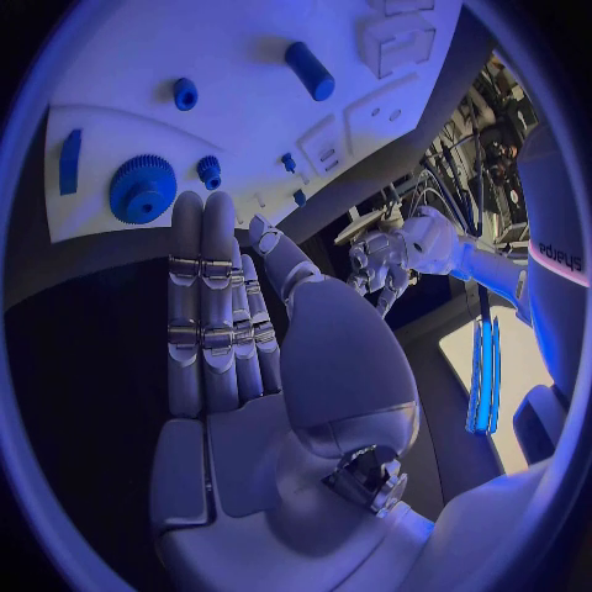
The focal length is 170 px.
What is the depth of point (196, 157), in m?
0.111
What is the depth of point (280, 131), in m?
0.136
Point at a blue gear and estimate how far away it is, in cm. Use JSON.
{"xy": [209, 169], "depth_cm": 11.9}
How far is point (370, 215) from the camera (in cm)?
141.5
